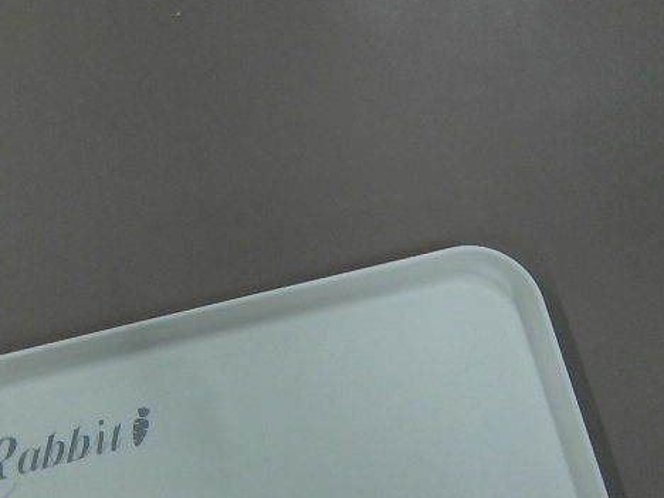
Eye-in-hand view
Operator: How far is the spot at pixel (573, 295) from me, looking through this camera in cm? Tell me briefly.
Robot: Somewhere near 31.7 centimeters.
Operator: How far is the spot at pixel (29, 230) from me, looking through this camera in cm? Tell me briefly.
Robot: Somewhere near 33.0 centimeters.
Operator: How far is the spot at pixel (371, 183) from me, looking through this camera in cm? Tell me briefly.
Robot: Somewhere near 33.5 centimeters.
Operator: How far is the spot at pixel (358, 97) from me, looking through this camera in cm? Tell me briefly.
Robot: Somewhere near 34.9 centimeters.
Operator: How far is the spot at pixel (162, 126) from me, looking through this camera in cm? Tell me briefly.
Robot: Somewhere near 34.5 centimeters.
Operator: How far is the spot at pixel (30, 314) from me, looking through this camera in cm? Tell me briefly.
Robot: Somewhere near 31.7 centimeters.
